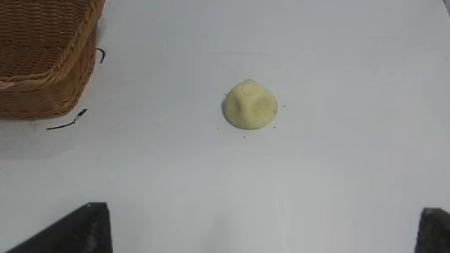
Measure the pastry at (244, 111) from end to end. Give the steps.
Real size ≈ 5.9 cm
Opposite edges: (231, 125), (267, 89)
Apparent size = sqrt((267 - 231)^2 + (125 - 89)^2) = 51 px
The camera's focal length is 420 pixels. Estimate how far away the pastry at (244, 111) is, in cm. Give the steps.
Depth = focal length * real size / apparent size = 420 * 5.9 / 51 = 48.6 cm
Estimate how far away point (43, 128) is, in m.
0.494
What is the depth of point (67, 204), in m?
0.424
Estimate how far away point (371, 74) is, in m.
0.539
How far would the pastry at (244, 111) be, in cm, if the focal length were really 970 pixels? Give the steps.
Depth = focal length * real size / apparent size = 970 * 5.9 / 51 = 112.2 cm
